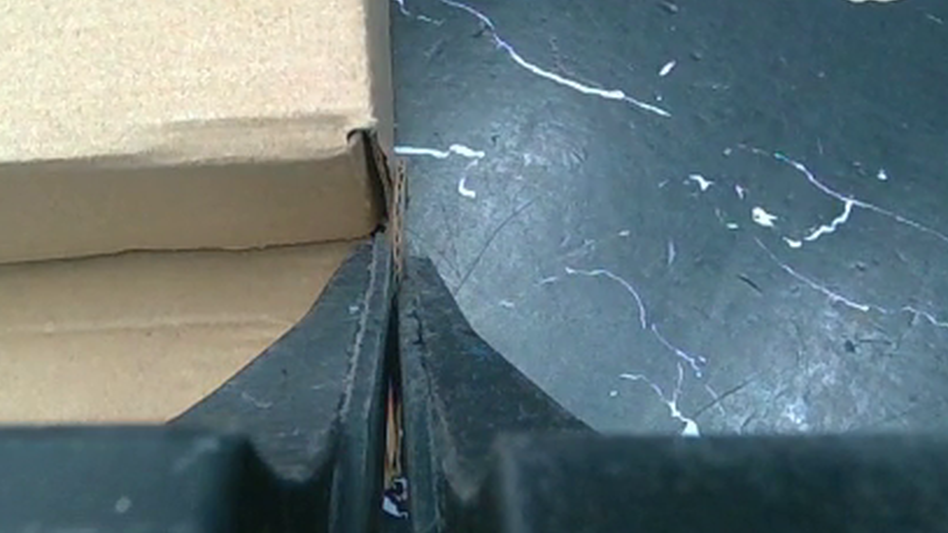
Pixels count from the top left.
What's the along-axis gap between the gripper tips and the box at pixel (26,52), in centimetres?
2.0 cm
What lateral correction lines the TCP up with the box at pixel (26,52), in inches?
2.2 in to the left
